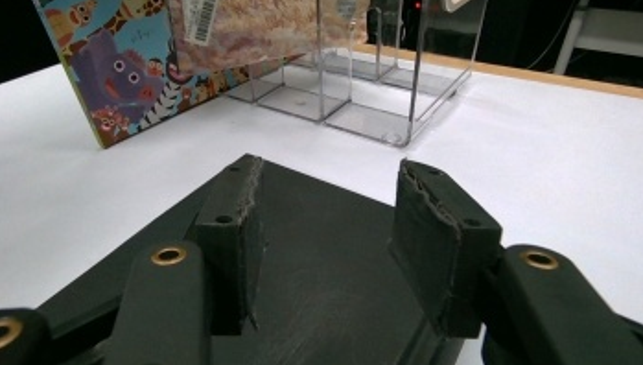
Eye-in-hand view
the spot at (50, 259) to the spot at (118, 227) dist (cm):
4.2
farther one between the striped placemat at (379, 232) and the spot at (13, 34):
no striped placemat in view
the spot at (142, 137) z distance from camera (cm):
34.5
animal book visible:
1
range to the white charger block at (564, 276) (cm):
can't see any white charger block
